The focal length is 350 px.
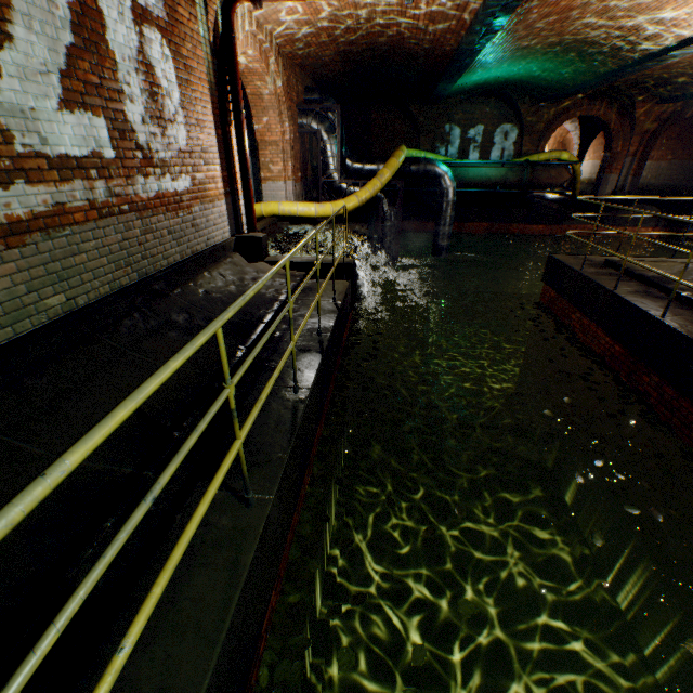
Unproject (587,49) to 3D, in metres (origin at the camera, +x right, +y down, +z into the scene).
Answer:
(6.53, -8.06, 9.40)

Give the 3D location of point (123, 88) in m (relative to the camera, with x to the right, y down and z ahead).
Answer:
(-2.44, -2.83, 3.80)

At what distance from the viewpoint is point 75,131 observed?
3.25 m

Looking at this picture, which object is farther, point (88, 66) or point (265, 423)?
point (88, 66)

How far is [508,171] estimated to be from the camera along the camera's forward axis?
14.6m

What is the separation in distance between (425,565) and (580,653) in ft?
8.48

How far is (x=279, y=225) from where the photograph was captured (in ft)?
33.9

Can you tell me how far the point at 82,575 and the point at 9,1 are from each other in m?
4.10

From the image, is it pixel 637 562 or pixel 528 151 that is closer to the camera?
pixel 637 562

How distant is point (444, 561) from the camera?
22.8 ft

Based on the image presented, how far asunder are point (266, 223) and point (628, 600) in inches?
412

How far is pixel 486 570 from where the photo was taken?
6.77m

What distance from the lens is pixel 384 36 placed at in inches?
342

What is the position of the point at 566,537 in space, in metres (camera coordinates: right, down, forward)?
(4.32, 3.74, 6.79)

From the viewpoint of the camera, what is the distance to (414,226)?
17812mm

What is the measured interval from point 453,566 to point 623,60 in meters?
13.7

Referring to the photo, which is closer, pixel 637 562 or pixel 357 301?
pixel 637 562

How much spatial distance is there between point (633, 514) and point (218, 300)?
7.08m

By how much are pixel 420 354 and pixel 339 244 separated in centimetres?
655

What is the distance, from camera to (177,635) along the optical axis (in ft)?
5.41

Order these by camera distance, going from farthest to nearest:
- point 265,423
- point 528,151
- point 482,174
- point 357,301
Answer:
1. point 528,151
2. point 482,174
3. point 357,301
4. point 265,423

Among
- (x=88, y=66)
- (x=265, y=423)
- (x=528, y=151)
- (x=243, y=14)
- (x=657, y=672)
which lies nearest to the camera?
(x=265, y=423)

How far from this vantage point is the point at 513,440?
30.3 feet
